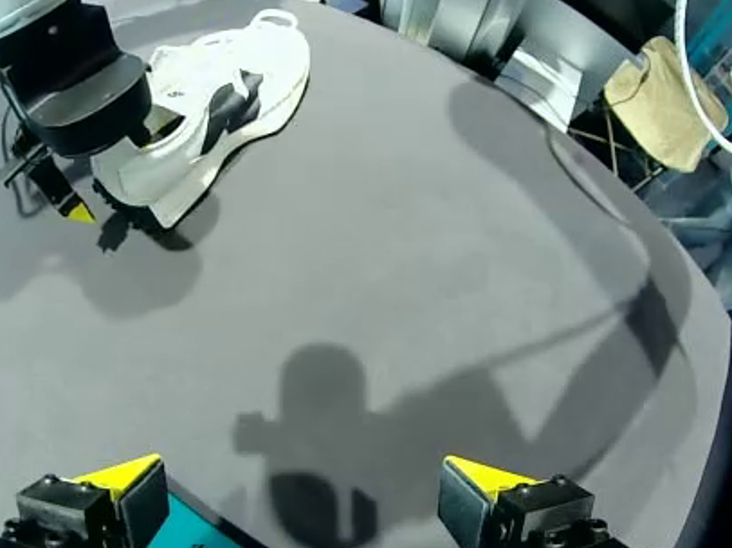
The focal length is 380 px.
In the real scene, point (332,514) and point (116,262) are separated by 30.3 cm, point to point.
The distance between the camera and point (415,538) comes out to 26.7 cm.
Along the camera's viewing axis, point (523,428) is 31.8 cm out.
The camera depth at point (431,413) is 30.9 cm.
From the camera's viewpoint, the closer of point (332,514) and point (397,255) is point (332,514).
